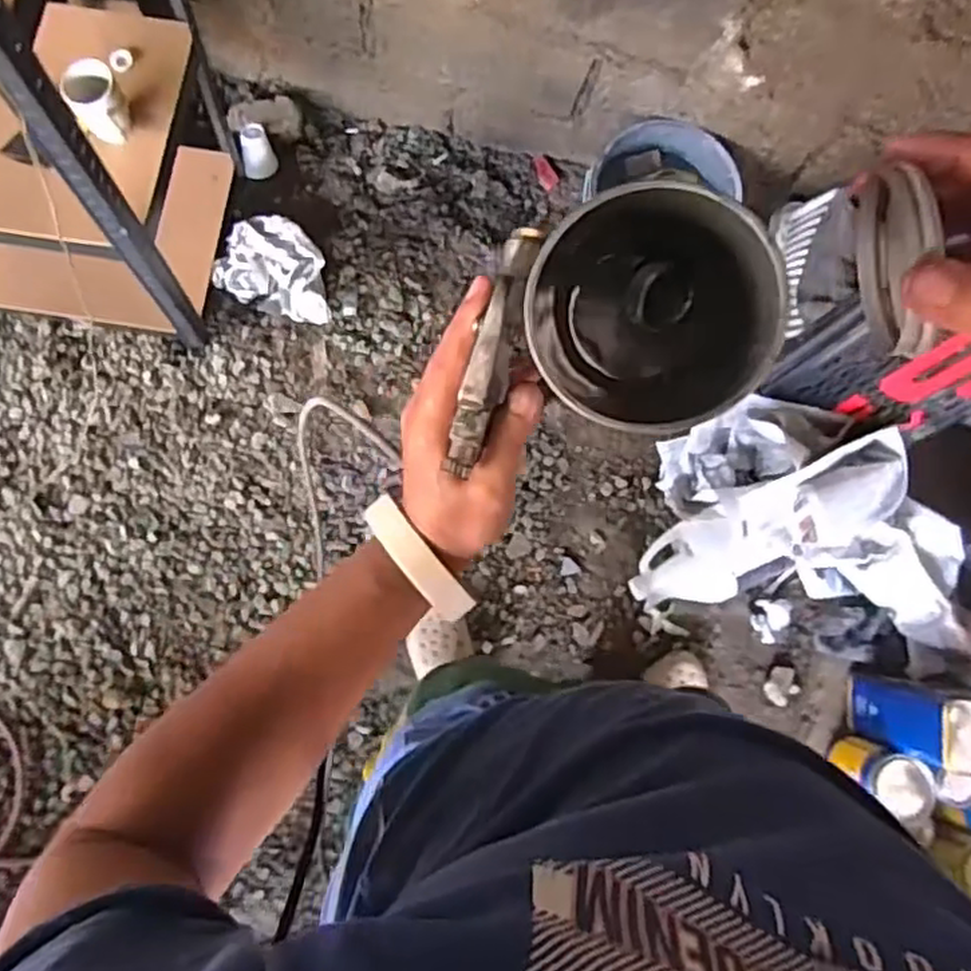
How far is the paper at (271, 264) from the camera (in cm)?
148.1
